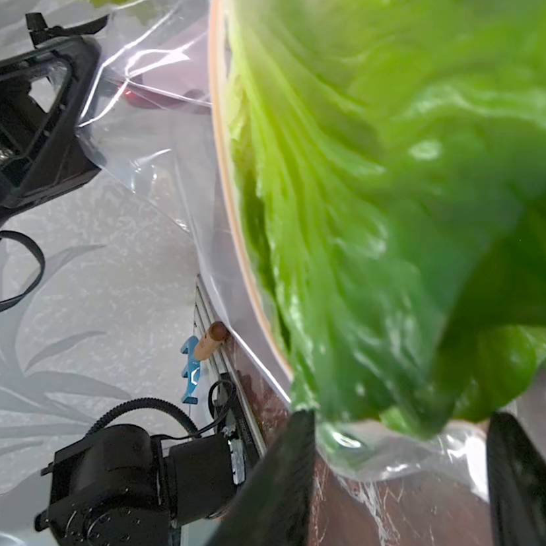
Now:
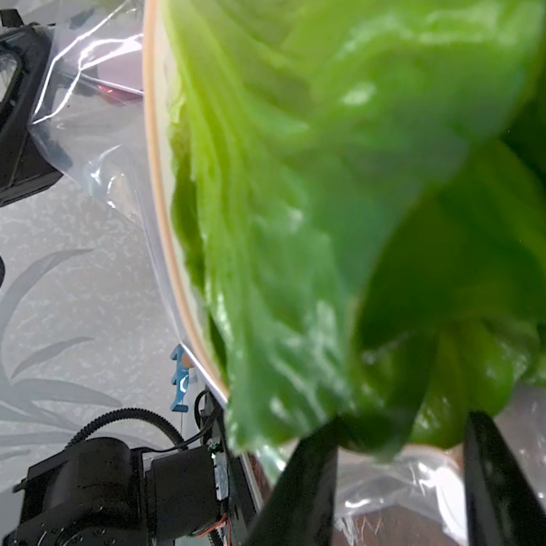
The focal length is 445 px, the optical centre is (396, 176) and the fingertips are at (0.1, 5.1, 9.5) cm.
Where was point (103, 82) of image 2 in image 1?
[147, 88]
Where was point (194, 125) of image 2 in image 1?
[263, 149]
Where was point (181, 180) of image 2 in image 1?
[247, 194]
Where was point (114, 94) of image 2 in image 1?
[151, 97]
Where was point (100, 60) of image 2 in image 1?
[146, 68]
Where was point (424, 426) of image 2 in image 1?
[459, 404]
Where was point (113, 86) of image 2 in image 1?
[154, 91]
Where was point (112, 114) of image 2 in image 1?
[155, 119]
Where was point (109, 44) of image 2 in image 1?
[153, 54]
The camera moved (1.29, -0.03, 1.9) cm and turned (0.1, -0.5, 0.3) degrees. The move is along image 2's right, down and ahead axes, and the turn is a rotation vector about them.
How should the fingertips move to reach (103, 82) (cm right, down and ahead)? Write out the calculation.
Same point in image 1: (147, 88)
Lens distortion: small
With the camera's turn undone = (147, 88) rotated by (-0.1, 0.5, -0.3) degrees = (152, 91)
Shift in x = 152 - 103 = 49 px
Pixels from centre = 152 - 396 = -244 px
Depth = (focal length × move right - pixels from centre × move ahead) / shift = (445 × 1.29 - (-244) × 1.9) / 49 = (574.05 - (-463.6)) / 49 = 1037.65 / 49 = 21.2 cm
Right of the camera ≈ -13.9 cm
Down from the camera ≈ -4.2 cm
Offset = (right, down, depth) - fingertips = (-13.9, -4.2, 21.2) - (0.1, 5.1, 9.5) = (-14.0, -9.3, 11.7) cm
Between the fingers? no
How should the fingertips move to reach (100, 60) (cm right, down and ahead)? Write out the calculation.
Same point in image 1: (146, 68)
Lens distortion: small
With the camera's turn undone = (146, 68) rotated by (-0.1, 0.5, -0.3) degrees = (151, 71)
Shift in x = 151 - 100 = 51 px
Pixels from centre = 151 - 396 = -245 px
Depth = (focal length × move right - pixels from centre × move ahead) / shift = (445 × 1.29 - (-245) × 1.9) / 51 = (574.05 - (-465.5)) / 51 = 1039.55 / 51 = 20.4 cm
Right of the camera ≈ -13.6 cm
Down from the camera ≈ -5.0 cm
Offset = (right, down, depth) - fingertips = (-13.6, -5.0, 20.4) - (0.1, 5.1, 9.5) = (-13.7, -10.1, 10.9) cm
Between the fingers? no
